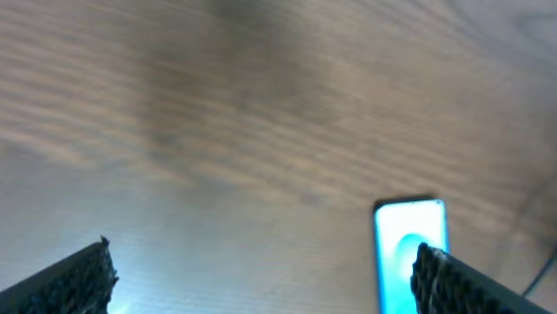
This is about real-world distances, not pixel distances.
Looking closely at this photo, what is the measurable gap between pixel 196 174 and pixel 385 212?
0.558 feet

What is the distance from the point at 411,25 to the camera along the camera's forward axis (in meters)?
0.337

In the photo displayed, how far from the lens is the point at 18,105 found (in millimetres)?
220

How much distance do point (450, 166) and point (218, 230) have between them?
0.791 feet

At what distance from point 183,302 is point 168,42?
20.1 cm

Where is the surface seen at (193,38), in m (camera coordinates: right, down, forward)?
(-0.069, -0.096, 0.263)

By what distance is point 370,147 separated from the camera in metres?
0.310

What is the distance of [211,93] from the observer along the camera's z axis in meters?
0.265

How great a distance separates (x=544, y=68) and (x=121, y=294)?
50.5cm

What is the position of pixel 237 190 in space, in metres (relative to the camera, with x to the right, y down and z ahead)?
(-0.033, 0.027, 0.267)

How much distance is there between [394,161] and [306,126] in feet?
0.310

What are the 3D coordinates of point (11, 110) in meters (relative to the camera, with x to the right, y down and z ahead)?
(-0.184, -0.032, 0.219)

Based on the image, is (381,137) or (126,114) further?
(381,137)

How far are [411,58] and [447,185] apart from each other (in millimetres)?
133

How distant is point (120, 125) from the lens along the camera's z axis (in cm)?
24.1

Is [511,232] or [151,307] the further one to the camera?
[511,232]

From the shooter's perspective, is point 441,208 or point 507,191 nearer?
point 441,208

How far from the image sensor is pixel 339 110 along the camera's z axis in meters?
0.302

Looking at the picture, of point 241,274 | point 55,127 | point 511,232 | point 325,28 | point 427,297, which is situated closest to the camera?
point 427,297

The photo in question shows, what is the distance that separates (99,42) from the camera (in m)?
0.240

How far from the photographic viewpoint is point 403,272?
11.86 inches

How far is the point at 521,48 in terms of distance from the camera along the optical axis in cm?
38.8

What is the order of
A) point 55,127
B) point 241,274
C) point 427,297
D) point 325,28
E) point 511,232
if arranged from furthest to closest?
point 511,232
point 325,28
point 241,274
point 55,127
point 427,297
